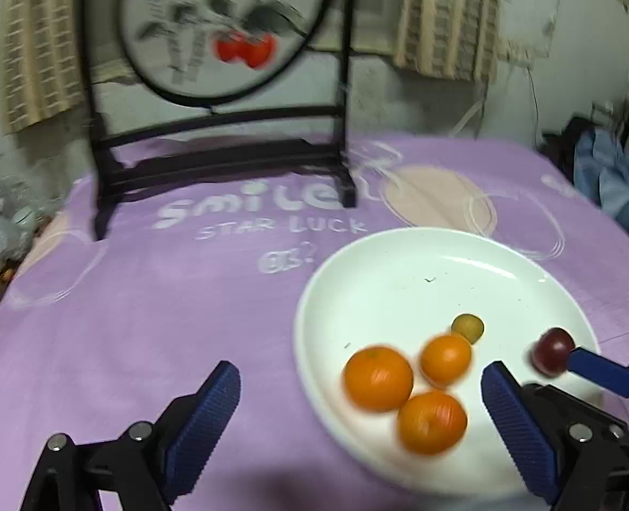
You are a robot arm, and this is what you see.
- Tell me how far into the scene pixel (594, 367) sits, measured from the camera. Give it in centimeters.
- 14.5 centimeters
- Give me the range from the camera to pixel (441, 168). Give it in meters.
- 0.465 meters
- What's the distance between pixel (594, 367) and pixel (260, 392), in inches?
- 9.1 inches
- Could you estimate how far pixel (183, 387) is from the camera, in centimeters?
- 22.2 centimeters
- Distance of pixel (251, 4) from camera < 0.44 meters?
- yes
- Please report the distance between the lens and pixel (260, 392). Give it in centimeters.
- 22.1 centimeters
